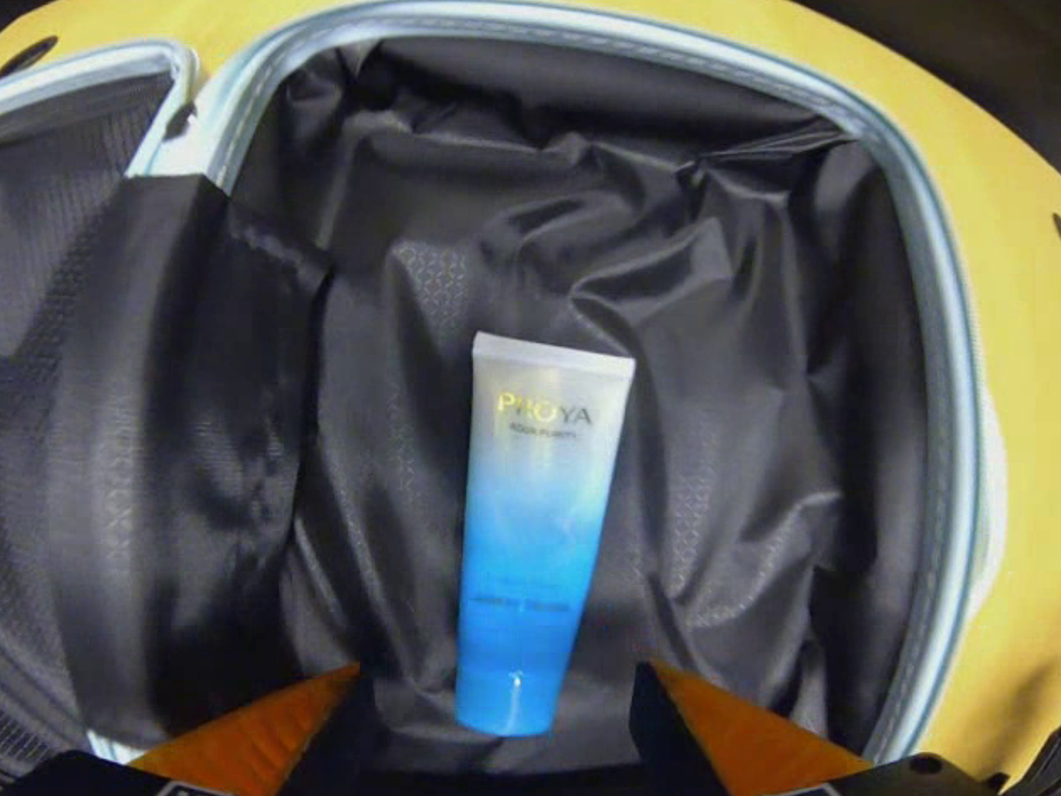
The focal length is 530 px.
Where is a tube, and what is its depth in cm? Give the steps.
Position in the image: (538, 536)
Edge pixels: (463, 529), (599, 554)
Size in pixels = √((599 − 463)² + (554 − 529)²) = 138 px
Actual size ≈ 3.9 cm
Depth = focal length × actual size ÷ size in pixels = 530 × 3.9 ÷ 138 = 15.0 cm
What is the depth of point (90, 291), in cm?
8.4
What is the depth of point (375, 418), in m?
0.151
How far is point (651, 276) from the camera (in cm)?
16.8
